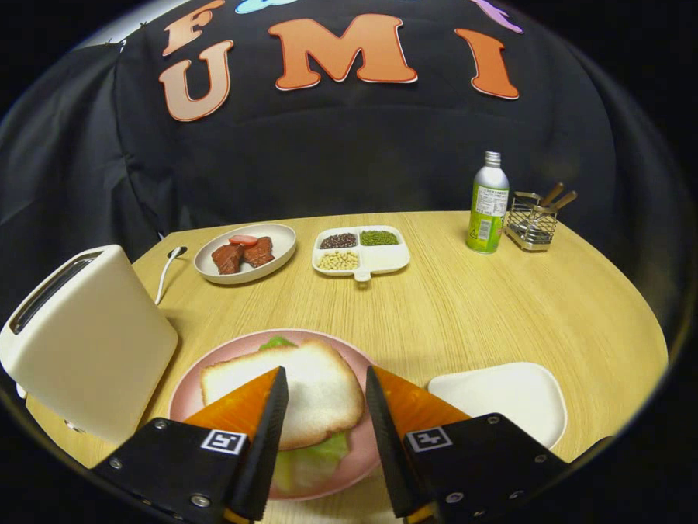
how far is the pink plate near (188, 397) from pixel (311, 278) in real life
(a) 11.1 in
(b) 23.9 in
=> a
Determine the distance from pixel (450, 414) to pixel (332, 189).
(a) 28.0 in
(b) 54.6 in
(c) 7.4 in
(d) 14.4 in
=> a
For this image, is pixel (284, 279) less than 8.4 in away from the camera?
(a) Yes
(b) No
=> b
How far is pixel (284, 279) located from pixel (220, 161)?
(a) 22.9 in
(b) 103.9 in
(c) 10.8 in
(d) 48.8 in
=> a
